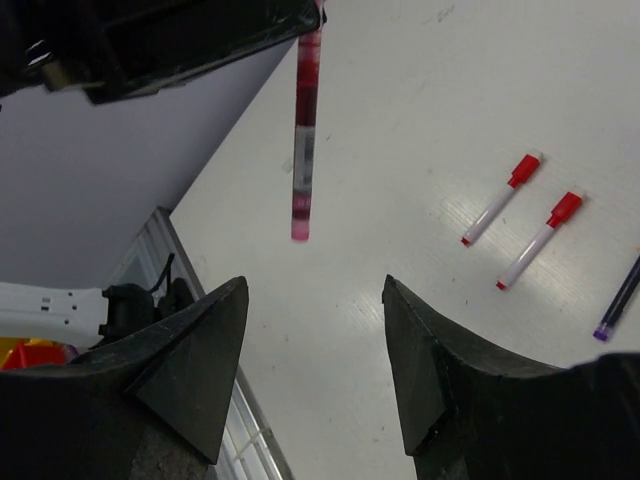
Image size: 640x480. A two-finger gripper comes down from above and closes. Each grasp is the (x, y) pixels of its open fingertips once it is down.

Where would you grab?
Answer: [[546, 202], [583, 222]]

